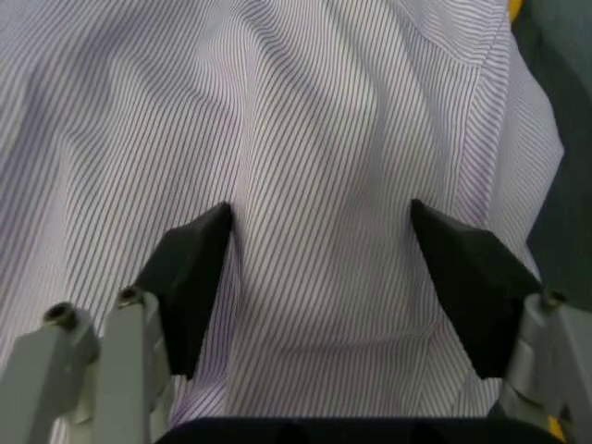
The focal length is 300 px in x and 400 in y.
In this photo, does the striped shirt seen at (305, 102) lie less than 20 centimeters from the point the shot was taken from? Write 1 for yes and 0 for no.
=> 1
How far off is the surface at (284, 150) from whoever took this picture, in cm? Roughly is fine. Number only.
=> 14
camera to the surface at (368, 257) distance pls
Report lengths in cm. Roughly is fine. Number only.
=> 15
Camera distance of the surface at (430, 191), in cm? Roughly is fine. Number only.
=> 16
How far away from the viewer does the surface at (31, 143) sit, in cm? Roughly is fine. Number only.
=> 14
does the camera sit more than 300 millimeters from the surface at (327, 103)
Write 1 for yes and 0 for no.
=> 0
